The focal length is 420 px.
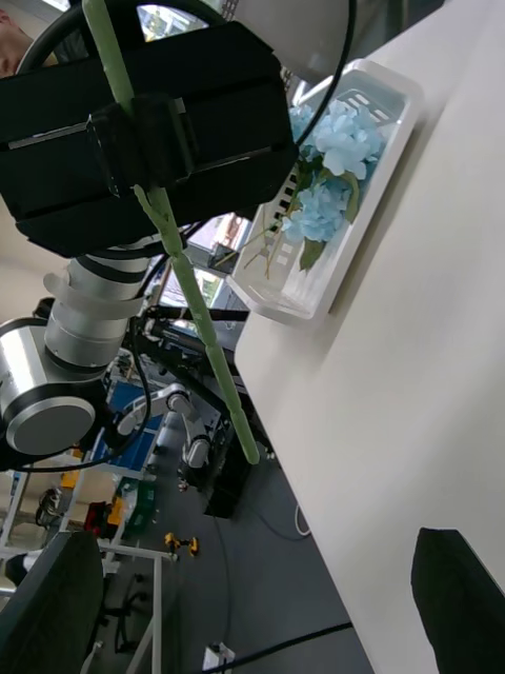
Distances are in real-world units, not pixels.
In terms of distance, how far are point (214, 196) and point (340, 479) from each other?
0.41m

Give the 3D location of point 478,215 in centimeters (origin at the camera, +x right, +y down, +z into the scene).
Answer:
(23.6, -12.6, 42.0)

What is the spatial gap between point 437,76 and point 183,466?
280.6cm

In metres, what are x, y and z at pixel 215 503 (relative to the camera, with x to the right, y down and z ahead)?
(-0.201, 1.041, 2.595)

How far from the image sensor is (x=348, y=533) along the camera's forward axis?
1.462 feet

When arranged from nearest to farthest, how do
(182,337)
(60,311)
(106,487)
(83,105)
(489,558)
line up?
(83,105), (489,558), (60,311), (182,337), (106,487)

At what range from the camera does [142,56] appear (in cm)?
14.6

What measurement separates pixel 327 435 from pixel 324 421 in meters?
0.02

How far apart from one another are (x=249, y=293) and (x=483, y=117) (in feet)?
1.29

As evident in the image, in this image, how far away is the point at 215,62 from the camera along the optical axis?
0.496ft

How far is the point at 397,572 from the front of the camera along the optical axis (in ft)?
1.21

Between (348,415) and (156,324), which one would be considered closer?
(348,415)

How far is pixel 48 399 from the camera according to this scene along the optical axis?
36.4cm

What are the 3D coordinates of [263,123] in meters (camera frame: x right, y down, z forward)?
(0.007, -0.085, 0.163)

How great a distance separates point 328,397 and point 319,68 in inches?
75.57

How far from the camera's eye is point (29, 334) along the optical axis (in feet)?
1.34

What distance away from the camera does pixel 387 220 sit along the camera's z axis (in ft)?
1.90

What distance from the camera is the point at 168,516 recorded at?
12.895 ft

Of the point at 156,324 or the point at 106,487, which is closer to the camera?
the point at 156,324

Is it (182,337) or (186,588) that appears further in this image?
(186,588)

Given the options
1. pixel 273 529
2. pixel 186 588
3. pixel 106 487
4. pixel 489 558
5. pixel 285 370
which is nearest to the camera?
pixel 489 558

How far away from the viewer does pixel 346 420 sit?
1.694 ft

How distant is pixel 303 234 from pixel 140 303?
35.8 cm
